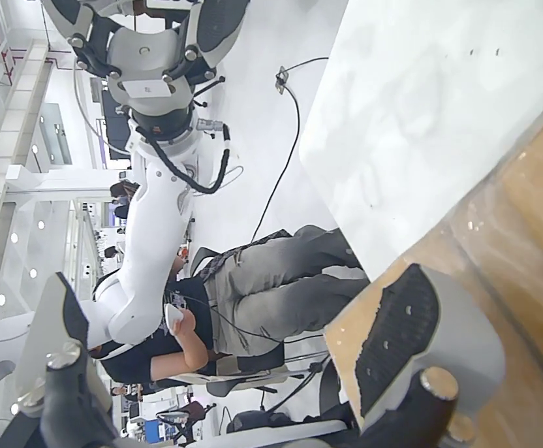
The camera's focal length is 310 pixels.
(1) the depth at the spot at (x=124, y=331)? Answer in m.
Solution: 0.450 m
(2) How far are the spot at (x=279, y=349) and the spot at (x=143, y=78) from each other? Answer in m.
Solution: 0.965 m
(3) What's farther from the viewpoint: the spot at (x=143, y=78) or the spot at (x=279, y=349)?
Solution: The spot at (x=279, y=349)
